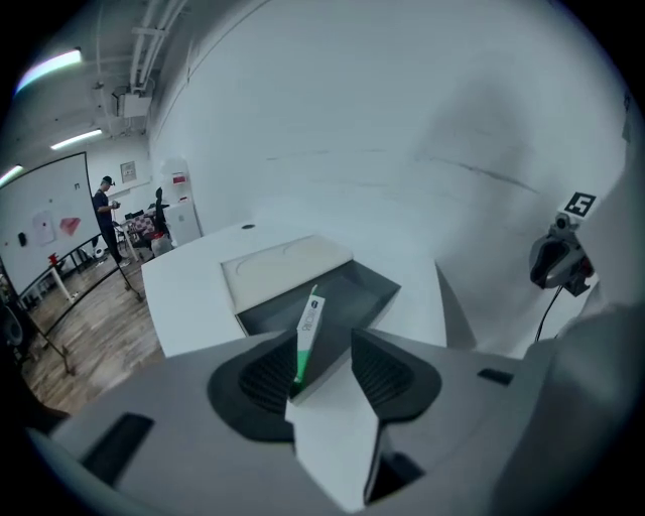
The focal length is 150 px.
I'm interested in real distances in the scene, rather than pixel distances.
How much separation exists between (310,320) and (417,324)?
0.21 metres

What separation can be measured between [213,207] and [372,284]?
1.32 meters

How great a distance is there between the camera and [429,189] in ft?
1.22

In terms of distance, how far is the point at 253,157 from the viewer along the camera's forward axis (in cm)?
63.0

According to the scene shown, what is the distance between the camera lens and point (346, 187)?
0.50 m

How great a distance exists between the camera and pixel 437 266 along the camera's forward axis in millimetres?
448

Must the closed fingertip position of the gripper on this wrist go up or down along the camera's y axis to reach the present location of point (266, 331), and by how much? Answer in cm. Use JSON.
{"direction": "down", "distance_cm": 3.5}

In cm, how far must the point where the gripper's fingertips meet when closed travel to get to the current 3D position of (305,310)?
7.6

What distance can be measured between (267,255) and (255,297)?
0.391ft

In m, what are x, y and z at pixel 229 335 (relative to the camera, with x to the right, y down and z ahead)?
(-0.158, 0.129, 0.212)

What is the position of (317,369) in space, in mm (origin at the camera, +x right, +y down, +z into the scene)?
(-7, 113, 133)

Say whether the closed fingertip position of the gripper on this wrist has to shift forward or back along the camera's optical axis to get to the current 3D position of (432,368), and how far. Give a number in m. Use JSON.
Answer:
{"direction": "back", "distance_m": 0.068}

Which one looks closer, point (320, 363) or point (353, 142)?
point (320, 363)

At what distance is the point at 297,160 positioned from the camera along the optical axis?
0.54 metres

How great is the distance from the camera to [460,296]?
0.44 metres

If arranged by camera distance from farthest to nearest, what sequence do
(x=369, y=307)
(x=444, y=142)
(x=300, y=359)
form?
(x=444, y=142) → (x=369, y=307) → (x=300, y=359)

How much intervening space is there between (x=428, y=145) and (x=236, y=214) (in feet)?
3.40

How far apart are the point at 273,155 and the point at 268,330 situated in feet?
2.27

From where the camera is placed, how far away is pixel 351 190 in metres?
0.49

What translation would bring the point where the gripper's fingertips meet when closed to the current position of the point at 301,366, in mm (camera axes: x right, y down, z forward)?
(-29, 48, 12)

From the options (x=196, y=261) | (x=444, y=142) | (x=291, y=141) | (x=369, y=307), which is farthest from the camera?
(x=291, y=141)

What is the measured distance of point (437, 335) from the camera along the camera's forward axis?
215 millimetres

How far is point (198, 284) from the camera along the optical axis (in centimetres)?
31.2

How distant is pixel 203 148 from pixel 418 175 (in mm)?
1393

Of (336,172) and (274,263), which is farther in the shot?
(336,172)

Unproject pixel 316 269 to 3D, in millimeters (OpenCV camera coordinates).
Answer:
(-13, 21, 264)

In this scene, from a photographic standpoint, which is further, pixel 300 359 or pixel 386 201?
pixel 386 201
